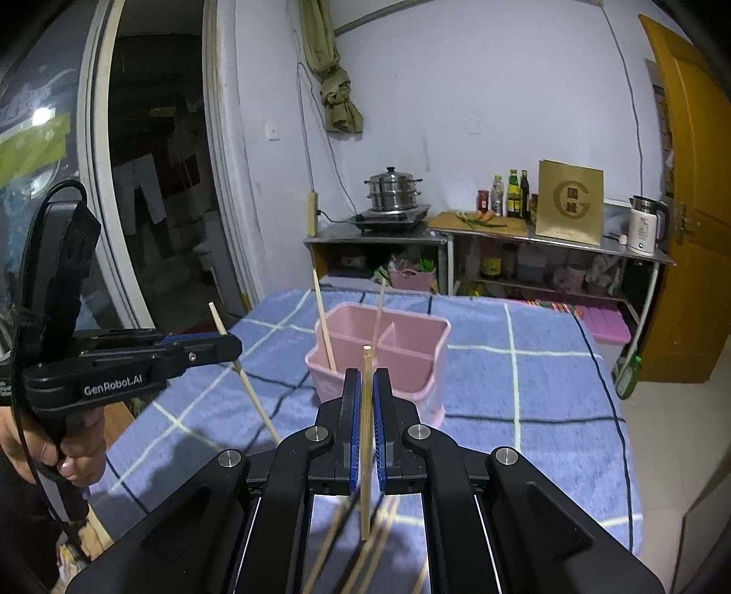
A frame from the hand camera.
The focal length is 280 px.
How much distance separates the camera from the spot at x=158, y=129? Tell me briefly.

That's 6 feet.

How much distance separates the camera from the spot at x=142, y=165? Tell me briefly.

That's 6 feet.

How much distance separates the camera from the spot at x=292, y=146? Tell me briefly.

That's 4 feet.

How much distance separates the camera from the spot at x=365, y=129? Tell me briefly.

That's 5 feet.

How much distance separates the camera from the spot at x=499, y=161? Tell me briefly.

That's 4 feet.

How much distance separates the camera from the spot at x=535, y=200? Tell me briefly.

That's 4 feet.

does the spot at x=270, y=358 sit further than 1 foot away from the lens
(yes/no)

yes

